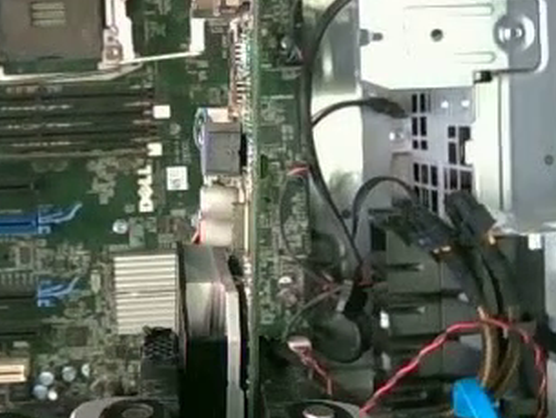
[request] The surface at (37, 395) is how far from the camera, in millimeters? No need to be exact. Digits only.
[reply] 397
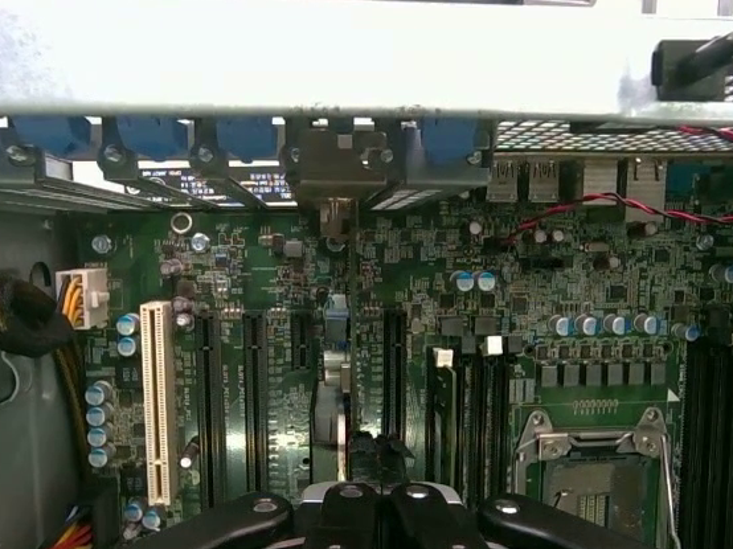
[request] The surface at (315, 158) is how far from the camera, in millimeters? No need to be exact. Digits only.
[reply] 116
